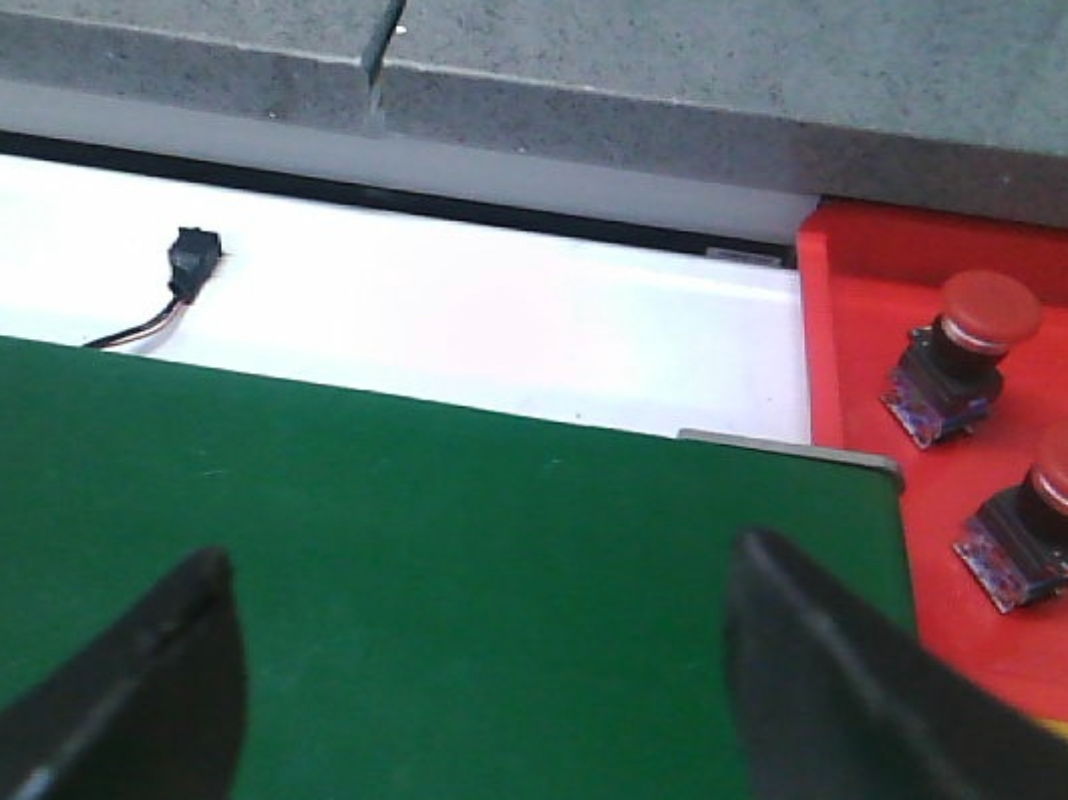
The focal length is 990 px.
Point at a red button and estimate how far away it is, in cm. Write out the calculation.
Pixel: (990, 306)
Endpoints: (944, 307), (1040, 307)
Apparent size = 1040 - 944 = 96 px
Actual size ≈ 3.7 cm
Depth = focal length × actual size / apparent size = 990 × 3.7 / 96 = 38.2 cm
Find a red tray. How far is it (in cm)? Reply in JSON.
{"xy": [877, 264], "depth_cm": 49.9}
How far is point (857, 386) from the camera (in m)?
0.46
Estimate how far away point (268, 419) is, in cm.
35.0
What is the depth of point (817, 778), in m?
0.09
